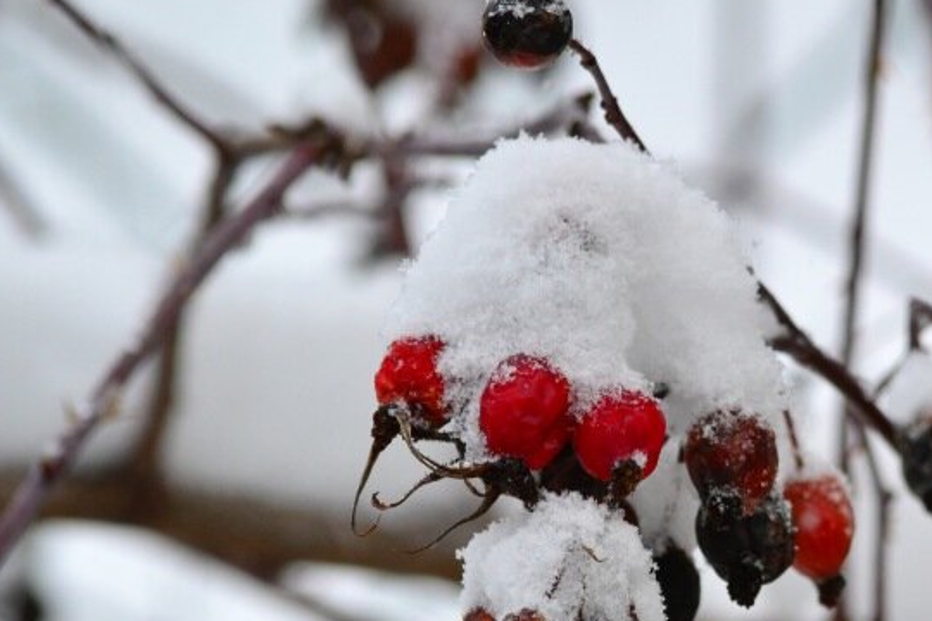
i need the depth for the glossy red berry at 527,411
Approx. 18.8 cm.
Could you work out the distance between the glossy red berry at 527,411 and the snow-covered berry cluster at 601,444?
Approx. 0.7 cm.
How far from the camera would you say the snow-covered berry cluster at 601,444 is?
Approx. 18.9 cm.
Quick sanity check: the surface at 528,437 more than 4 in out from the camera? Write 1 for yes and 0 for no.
1
